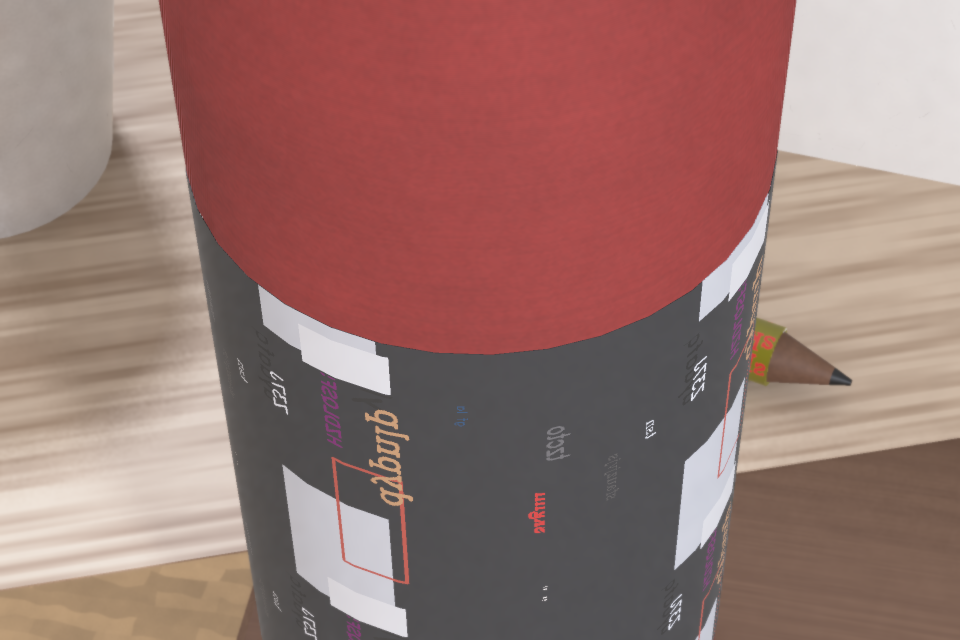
The distance between the lens and pixel (784,145) is 489 mm.
The camera sees pixel (607,173) at a depth of 242 mm.
Of pixel (304,423) and pixel (929,11), the one in front from the camera's view is pixel (304,423).
Pixel (886,484) lies at roughly 433 mm from the camera.
